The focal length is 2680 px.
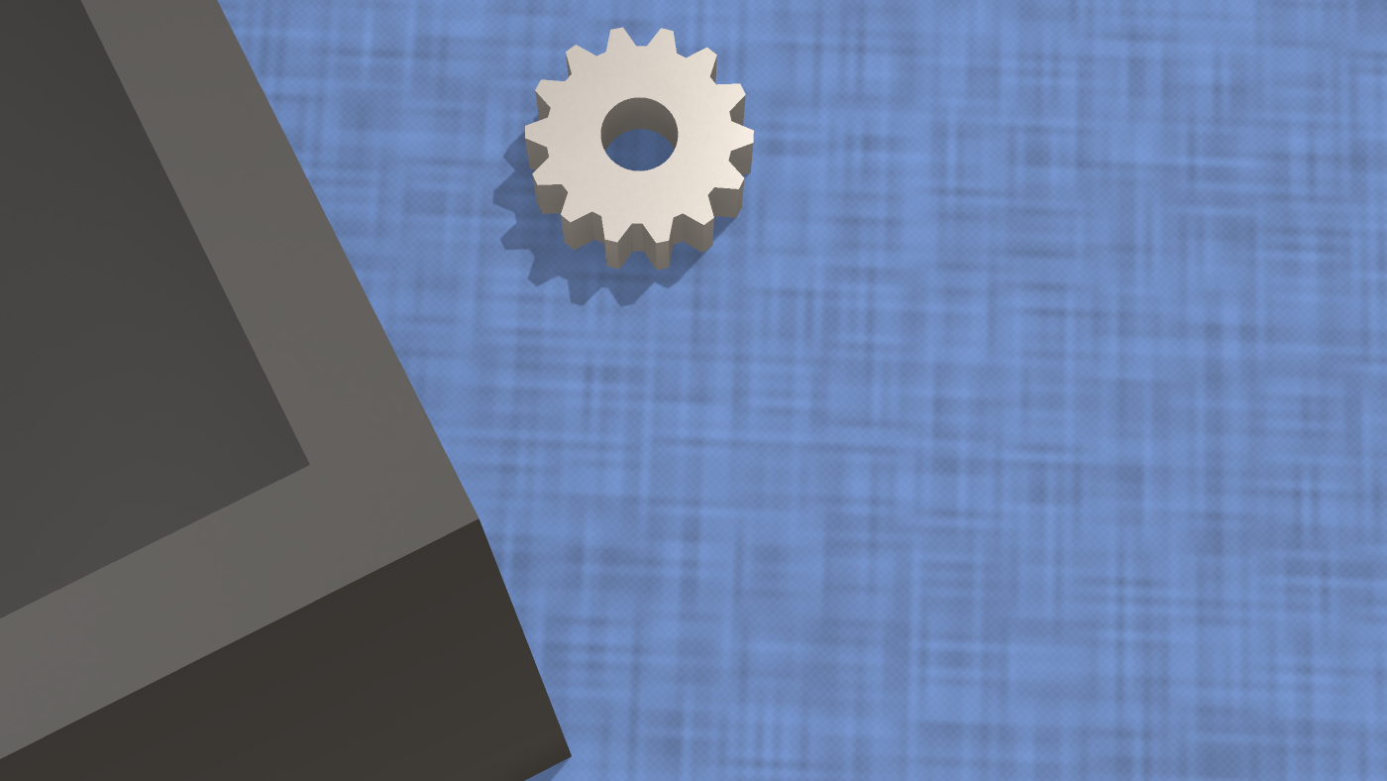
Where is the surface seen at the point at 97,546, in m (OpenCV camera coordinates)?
(-0.099, 0.026, 0.447)

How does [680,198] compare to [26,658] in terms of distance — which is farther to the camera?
[680,198]

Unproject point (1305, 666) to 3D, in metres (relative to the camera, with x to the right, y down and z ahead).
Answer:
(0.102, 0.046, 0.447)

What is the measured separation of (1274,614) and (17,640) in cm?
27.2

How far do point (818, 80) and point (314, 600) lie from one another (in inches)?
10.20

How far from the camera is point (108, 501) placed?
0.449 meters

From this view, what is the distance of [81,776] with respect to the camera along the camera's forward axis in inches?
9.79

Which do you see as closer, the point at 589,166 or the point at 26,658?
the point at 26,658

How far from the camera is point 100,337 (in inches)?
17.92

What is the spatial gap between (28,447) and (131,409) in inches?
0.72

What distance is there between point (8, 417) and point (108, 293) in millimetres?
27

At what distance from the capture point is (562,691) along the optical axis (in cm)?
44.5

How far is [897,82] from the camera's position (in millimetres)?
470

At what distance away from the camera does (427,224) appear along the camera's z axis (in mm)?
463

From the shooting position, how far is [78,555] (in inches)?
17.59

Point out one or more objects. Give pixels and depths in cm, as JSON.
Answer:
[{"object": "gear", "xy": [620, 107], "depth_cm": 45.4}]

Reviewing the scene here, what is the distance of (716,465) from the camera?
0.454 meters
